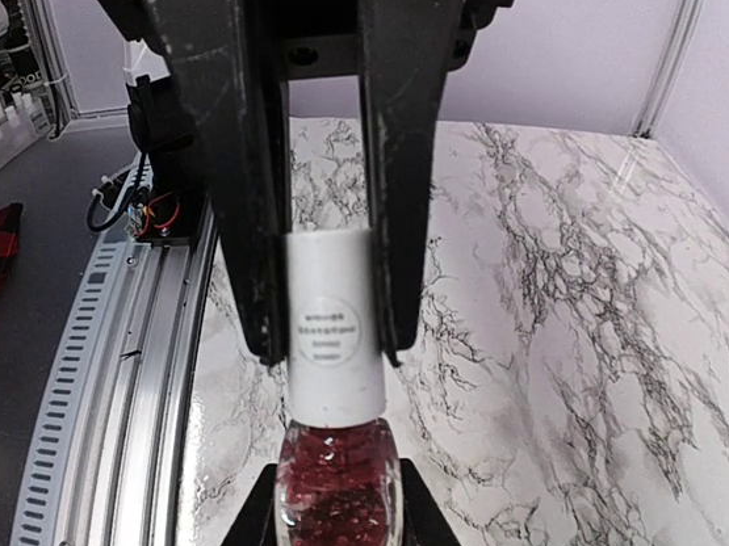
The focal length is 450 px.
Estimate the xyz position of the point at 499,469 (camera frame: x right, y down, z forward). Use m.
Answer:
(0.101, 0.144, 0.303)

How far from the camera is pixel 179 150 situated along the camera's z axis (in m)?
0.426

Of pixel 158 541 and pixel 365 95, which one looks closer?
pixel 365 95

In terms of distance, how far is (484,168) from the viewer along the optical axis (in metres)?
0.554

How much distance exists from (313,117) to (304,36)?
0.543 meters

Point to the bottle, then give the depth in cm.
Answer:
[336,520], 6.4 cm

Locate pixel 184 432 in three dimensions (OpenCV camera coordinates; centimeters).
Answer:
(-13.1, 11.9, 30.3)

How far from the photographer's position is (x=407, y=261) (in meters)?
0.064

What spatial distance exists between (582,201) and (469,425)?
0.348 m

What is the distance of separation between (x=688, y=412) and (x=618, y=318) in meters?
0.120

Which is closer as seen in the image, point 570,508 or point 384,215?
point 384,215

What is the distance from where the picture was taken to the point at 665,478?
0.965ft

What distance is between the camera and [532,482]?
297 mm

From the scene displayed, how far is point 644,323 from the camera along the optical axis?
402mm

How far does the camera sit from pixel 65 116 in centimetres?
57.8

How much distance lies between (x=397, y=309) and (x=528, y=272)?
0.405m

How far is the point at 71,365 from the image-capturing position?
0.327 metres
